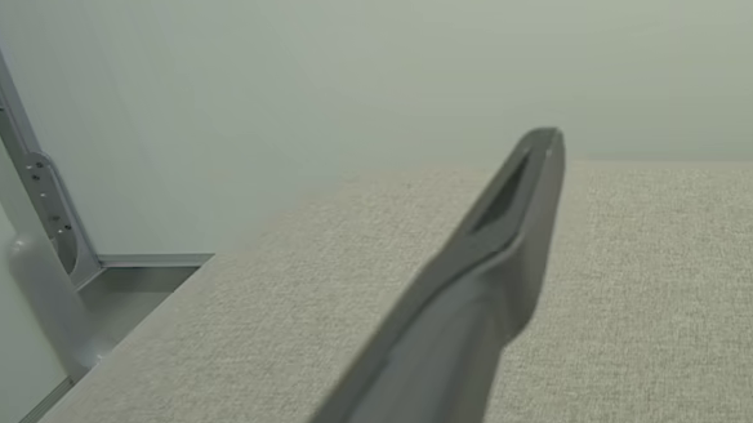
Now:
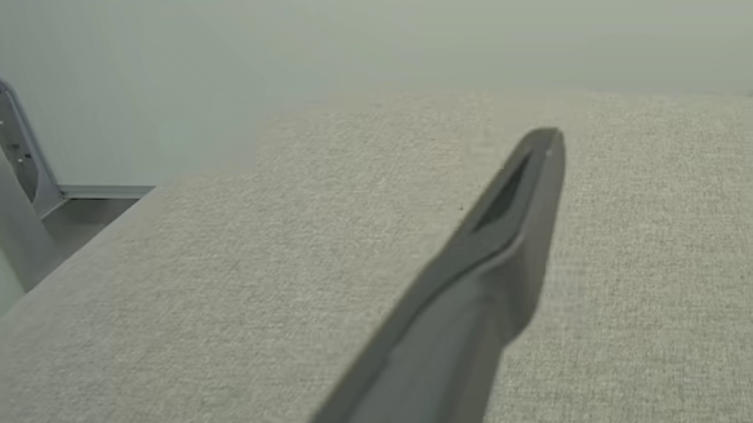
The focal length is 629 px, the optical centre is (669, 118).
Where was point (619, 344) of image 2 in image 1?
out of view
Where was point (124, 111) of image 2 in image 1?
[161, 181]
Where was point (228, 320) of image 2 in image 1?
out of view
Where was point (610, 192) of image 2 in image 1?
[641, 281]
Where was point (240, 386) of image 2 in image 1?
out of view
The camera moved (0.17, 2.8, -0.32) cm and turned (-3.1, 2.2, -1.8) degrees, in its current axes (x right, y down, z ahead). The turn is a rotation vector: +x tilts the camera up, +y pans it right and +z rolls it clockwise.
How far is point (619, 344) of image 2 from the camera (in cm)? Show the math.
Match in image 1: out of view, so can't triangulate
Estimated depth ≈ 25.6 cm
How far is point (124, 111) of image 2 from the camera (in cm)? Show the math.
Match in image 1: (161, 181)
Lens distortion: too large to triangulate
Estimated depth ≈ 78.9 cm
